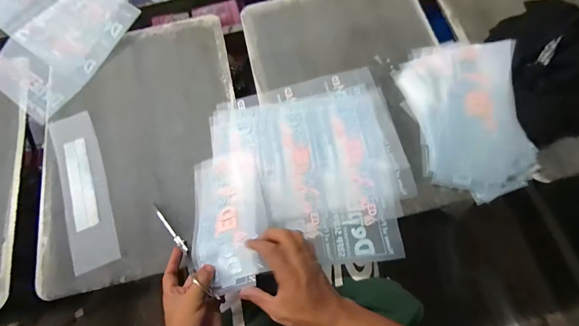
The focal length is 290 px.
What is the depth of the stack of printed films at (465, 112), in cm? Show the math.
Edges: (448, 43), (481, 204)
Real span ~ 31.1 cm
Span in the image = sqrt((481 - 448)**2 + (204 - 43)**2) = 164 px
Distance from the camera = focal length * real span / span in the image = 290 * 31.1 / 164 = 55.0 cm
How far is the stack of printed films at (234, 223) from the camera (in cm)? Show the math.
Edges: (230, 154), (229, 292)
Real span ~ 24.2 cm
Span in the image = sqrt((230 - 229)**2 + (292 - 154)**2) = 138 px
Distance from the camera = focal length * real span / span in the image = 290 * 24.2 / 138 = 50.9 cm
